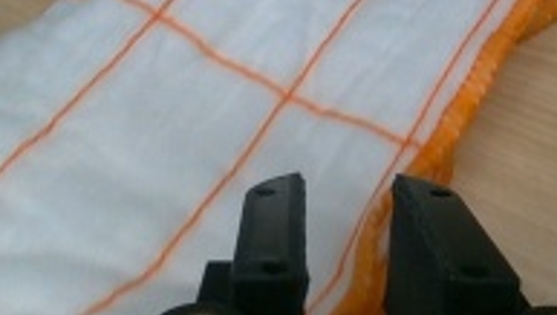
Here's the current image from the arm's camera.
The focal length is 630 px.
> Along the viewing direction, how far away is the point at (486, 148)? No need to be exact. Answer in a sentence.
Relative to the camera, the point at (486, 148) sits at a depth of 0.16 m.
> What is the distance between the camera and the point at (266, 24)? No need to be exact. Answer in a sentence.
The point at (266, 24) is at a depth of 0.18 m.
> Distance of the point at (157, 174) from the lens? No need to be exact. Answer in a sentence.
The point at (157, 174) appears at a camera distance of 0.15 m.
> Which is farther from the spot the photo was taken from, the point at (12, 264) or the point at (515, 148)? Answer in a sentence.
Of the point at (12, 264) and the point at (515, 148), the one farther from the camera is the point at (515, 148).
